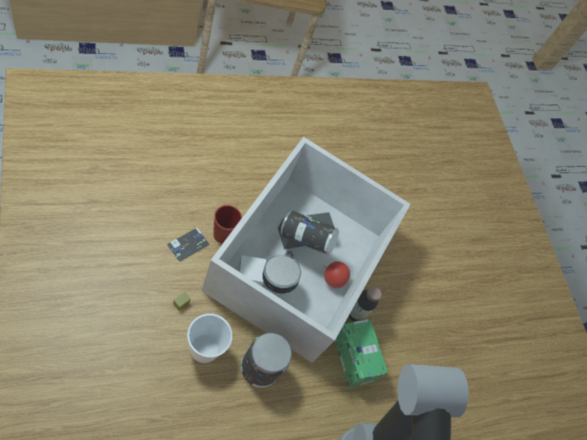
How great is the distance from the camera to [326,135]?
5.611 ft

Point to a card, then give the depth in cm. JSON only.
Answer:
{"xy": [188, 244], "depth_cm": 145.1}

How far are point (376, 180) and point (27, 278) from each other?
2.965ft

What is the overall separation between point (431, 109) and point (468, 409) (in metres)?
0.884

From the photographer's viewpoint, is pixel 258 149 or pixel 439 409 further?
pixel 258 149

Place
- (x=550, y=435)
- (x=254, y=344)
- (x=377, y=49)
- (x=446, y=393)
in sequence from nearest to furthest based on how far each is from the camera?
(x=446, y=393) < (x=254, y=344) < (x=550, y=435) < (x=377, y=49)

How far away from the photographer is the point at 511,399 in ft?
4.815

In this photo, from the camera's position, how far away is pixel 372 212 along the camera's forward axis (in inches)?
60.19

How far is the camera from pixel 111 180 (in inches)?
58.34

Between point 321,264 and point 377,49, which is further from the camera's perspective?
point 377,49

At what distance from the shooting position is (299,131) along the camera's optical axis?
1693 mm

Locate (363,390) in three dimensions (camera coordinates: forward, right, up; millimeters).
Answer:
(1387, 158, -386)

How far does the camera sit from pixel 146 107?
63.21 inches

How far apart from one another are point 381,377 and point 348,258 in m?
0.310

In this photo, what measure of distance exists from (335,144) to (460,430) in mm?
797

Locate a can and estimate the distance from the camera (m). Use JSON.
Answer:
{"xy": [309, 232], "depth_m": 1.391}

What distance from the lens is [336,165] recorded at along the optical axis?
1.468 m

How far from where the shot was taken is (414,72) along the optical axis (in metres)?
2.860

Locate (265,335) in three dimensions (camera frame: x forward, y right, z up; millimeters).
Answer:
(1264, -57, -238)
